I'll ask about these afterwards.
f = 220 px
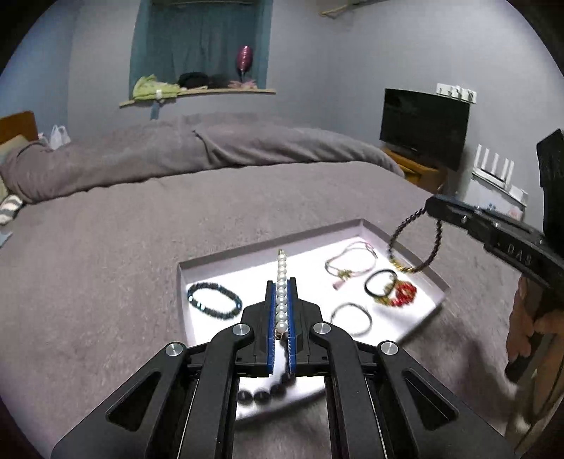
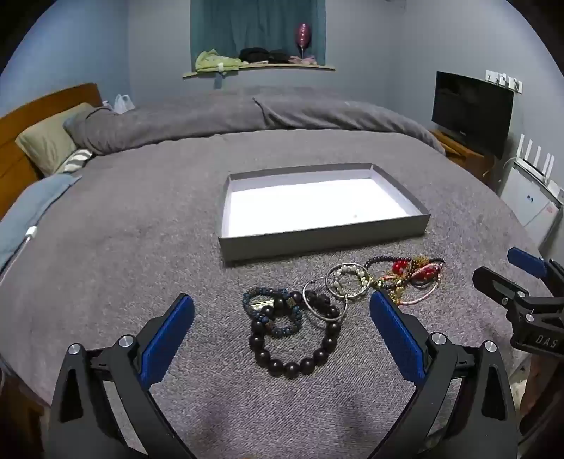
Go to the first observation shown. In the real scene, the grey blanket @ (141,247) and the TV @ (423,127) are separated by 62.2 inches, point to point.
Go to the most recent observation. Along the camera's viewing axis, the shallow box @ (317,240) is 9.8 inches out.
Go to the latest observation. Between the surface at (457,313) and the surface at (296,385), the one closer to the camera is the surface at (296,385).
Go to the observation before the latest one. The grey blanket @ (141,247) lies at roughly 12.4 inches from the camera.
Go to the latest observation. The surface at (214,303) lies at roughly 8.3 inches from the camera.
